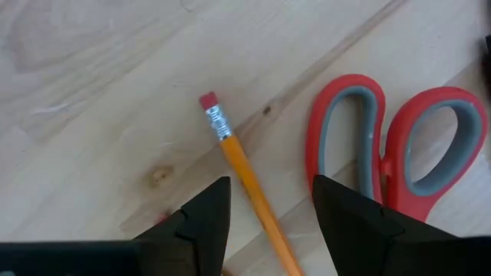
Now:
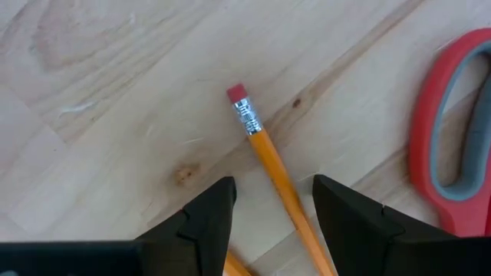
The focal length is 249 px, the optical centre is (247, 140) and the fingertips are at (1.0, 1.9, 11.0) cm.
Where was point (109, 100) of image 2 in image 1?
[84, 102]
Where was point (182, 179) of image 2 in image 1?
[157, 181]
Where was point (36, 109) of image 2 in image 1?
[7, 108]
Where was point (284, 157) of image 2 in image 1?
[254, 161]
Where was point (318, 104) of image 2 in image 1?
[286, 112]
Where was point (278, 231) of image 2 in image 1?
[246, 232]
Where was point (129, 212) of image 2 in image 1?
[102, 213]
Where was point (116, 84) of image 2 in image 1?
[92, 87]
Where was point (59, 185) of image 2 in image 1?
[30, 184]
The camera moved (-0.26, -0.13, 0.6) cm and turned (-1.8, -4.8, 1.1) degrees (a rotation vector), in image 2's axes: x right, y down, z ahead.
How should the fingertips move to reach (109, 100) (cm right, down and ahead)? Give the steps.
Same point in image 1: (84, 102)
Lens distortion: small
Corrected for the turn = (84, 102) rotated by (1.8, 4.8, -1.1) degrees = (111, 99)
Shift in x = 111 - 109 = 2 px, too small to triangulate
Depth by eye ≈ 9.1 cm
Right of the camera = (x - centre x) · depth / focal length = (109 - 247) · 9.1 / 249 = -5.0 cm
Down from the camera = (y - centre y) · depth / focal length = (100 - 140) · 9.1 / 249 = -1.5 cm
From the fingertips = (right, down, depth) - fingertips = (-5.0, -1.5, 9.1) - (1.0, 1.9, 11.0) = (-6.0, -3.4, -1.9) cm
Between the fingers? no
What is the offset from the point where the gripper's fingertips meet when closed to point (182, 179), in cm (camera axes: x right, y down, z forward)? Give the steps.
Same point in image 1: (157, 181)
Lens distortion: small
Corrected for the turn = (157, 181) rotated by (1.8, 4.8, -1.1) degrees = (181, 174)
Shift in y = 174 - 179 = -5 px, too small to triangulate
Depth by eye ≈ 9.7 cm
Right of the camera = (x - centre x) · depth / focal length = (182 - 247) · 9.7 / 249 = -2.5 cm
Down from the camera = (y - centre y) · depth / focal length = (179 - 140) · 9.7 / 249 = 1.5 cm
From the fingertips = (right, down, depth) - fingertips = (-2.5, 1.5, 9.7) - (1.0, 1.9, 11.0) = (-3.5, -0.4, -1.3) cm
Between the fingers? maybe
